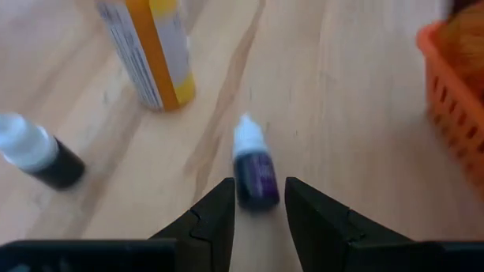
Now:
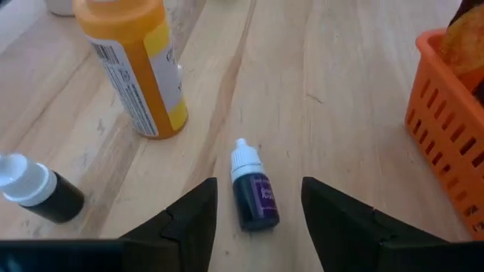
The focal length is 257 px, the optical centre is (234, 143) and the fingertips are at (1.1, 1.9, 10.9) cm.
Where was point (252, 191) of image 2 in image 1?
[253, 171]
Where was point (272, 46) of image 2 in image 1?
[288, 25]
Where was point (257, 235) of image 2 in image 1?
[259, 214]
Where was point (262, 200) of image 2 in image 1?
[263, 180]
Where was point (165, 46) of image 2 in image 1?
[172, 10]
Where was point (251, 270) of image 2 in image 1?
[249, 249]
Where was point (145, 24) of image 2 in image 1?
out of view
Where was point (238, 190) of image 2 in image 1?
[240, 168]
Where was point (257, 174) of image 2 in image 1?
[259, 153]
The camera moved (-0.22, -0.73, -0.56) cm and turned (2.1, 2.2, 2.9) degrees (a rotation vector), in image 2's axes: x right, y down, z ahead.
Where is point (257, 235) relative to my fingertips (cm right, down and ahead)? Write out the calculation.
In image 1: (259, 214)
Lens distortion: small
Without the rotation = (259, 214) rotated by (-2.1, -2.2, -2.9) degrees = (253, 223)
Shift in y = 223 - 235 = -12 px
Pixels from centre = 223 - 143 = 80 px
Depth = (focal length × move down - pixels from centre × move ahead) / shift = (257 × (-0.73) - 80 × (-0.56)) / (-12) = (-187.61 - (-44.8)) / (-12) = -142.81 / (-12) = 11.9 cm
Right of the camera = (x - centre x) × depth / focal length = (257 - 234) × 11.9 / 257 = 1.1 cm
Down from the camera = (y - centre y) × depth / focal length = (235 - 143) × 11.9 / 257 = 4.3 cm
Offset = (right, down, depth) - fingertips = (1.1, 4.3, 11.9) - (1.1, 1.9, 10.9) = (0.0, 2.4, 1.0) cm
Would the fingertips close on that exact spot? no
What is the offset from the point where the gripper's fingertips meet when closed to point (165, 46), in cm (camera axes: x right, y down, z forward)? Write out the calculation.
In image 1: (172, 10)
Lens distortion: small
Without the rotation = (172, 10) rotated by (-2.1, -2.2, -2.9) degrees = (156, 24)
Shift in y = 24 - 46 = -22 px
Pixels from centre = 24 - 143 = -119 px
Depth = (focal length × move down - pixels from centre × move ahead) / shift = (257 × (-0.73) - (-119) × (-0.56)) / (-22) = (-187.61 - 66.64) / (-22) = -254.25 / (-22) = 11.6 cm
Right of the camera = (x - centre x) × depth / focal length = (165 - 234) × 11.6 / 257 = -3.1 cm
Down from the camera = (y - centre y) × depth / focal length = (46 - 143) × 11.6 / 257 = -4.4 cm
Offset = (right, down, depth) - fingertips = (-3.1, -4.4, 11.6) - (1.1, 1.9, 10.9) = (-4.2, -6.3, 0.7) cm
Would the fingertips close on that exact spot? no
